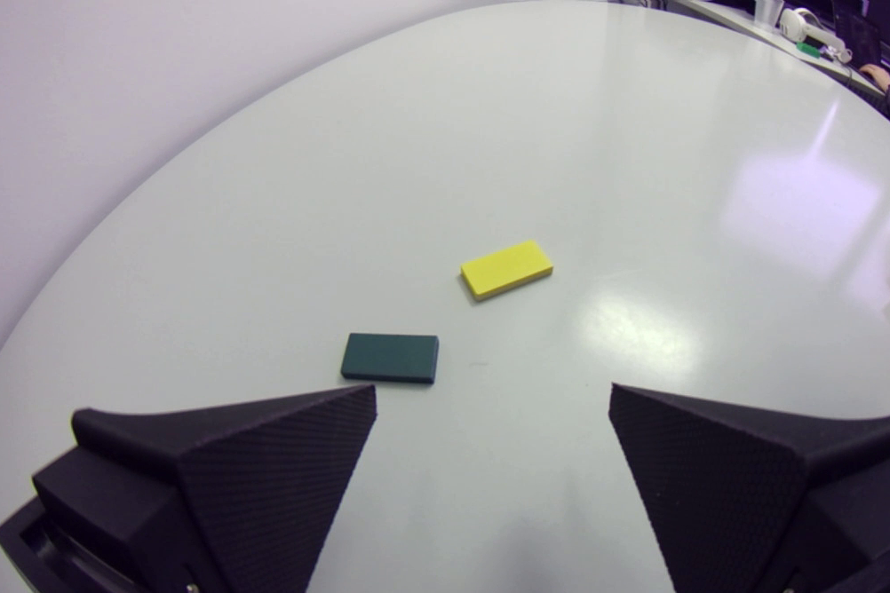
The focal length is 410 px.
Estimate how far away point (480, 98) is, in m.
0.332
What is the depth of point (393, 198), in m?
0.245
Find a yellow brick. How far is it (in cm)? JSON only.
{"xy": [517, 264], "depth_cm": 20.0}
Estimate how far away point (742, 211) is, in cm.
23.4
